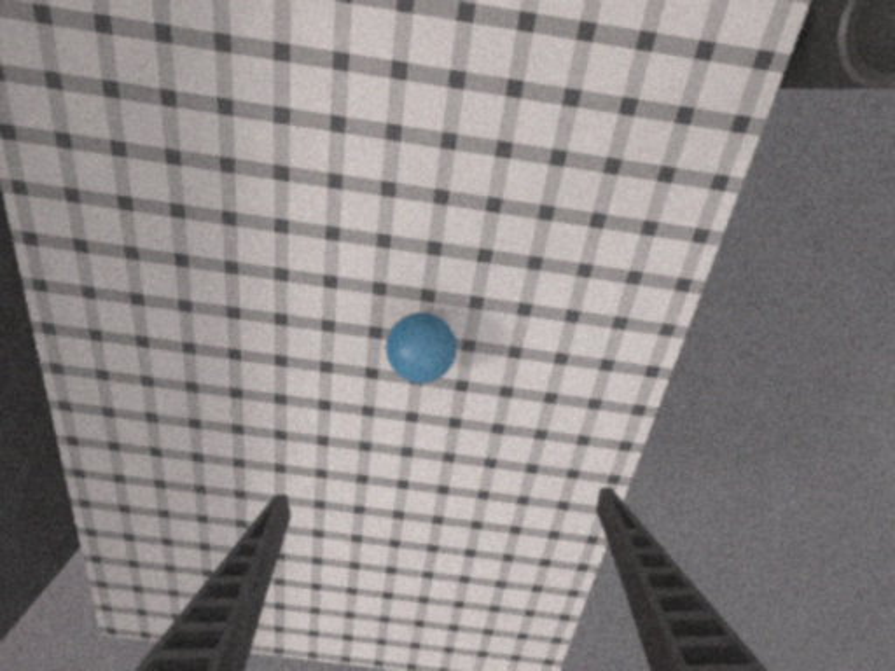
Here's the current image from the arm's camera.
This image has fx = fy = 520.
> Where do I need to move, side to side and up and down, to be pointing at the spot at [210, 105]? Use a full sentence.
To face the spot at [210, 105] head-on, the hand should translate 18.6 cm to the left and 7.8 cm up.
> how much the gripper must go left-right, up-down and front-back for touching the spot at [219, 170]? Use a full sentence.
Using the gripper's own axes, the move from the fingertips to the spot at [219, 170] is 18.8 cm to the left, 2.7 cm up and 35.5 cm forward.
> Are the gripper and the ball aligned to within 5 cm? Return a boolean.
false
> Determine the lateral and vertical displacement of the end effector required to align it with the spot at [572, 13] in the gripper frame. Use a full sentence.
To aim the arm at the spot at [572, 13], jog it 10.1 cm to the right and 14.2 cm up.
